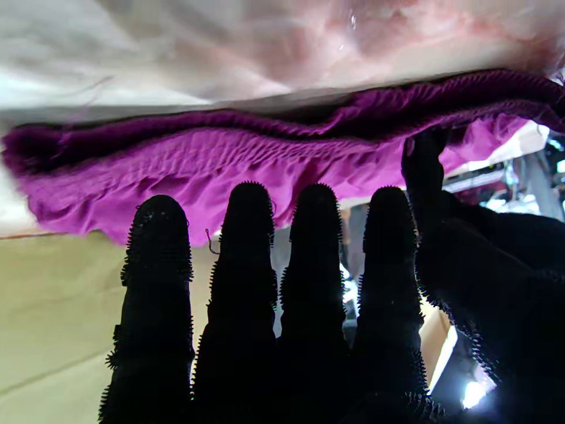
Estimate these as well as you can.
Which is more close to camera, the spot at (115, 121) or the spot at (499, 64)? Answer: spot at (115, 121)
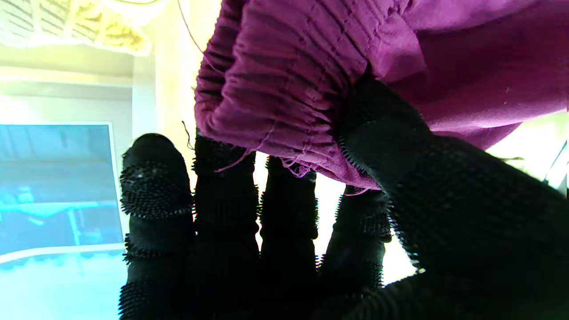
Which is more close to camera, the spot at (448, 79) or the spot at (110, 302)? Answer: spot at (448, 79)
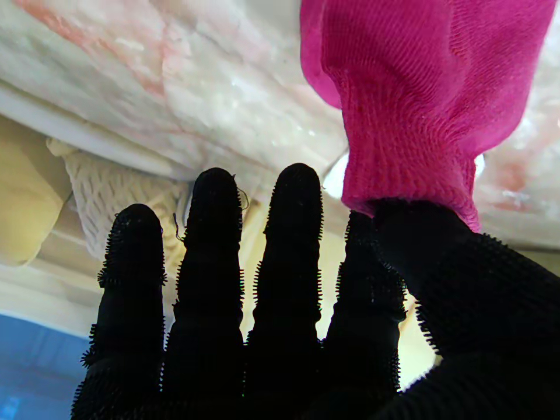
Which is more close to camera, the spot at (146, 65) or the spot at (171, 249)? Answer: spot at (146, 65)
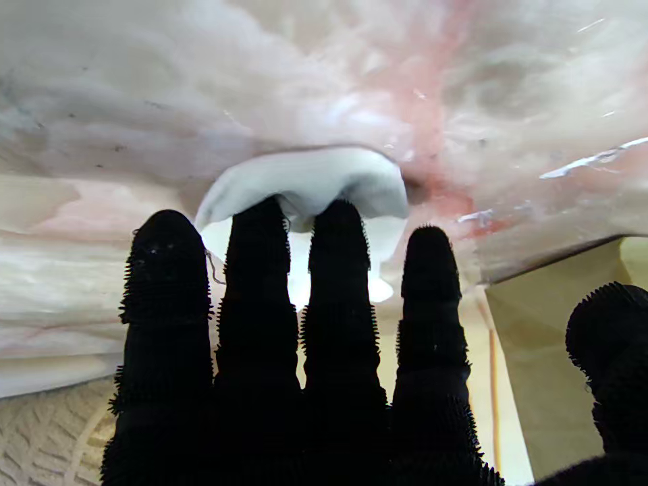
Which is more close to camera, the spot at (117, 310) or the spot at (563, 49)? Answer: spot at (563, 49)
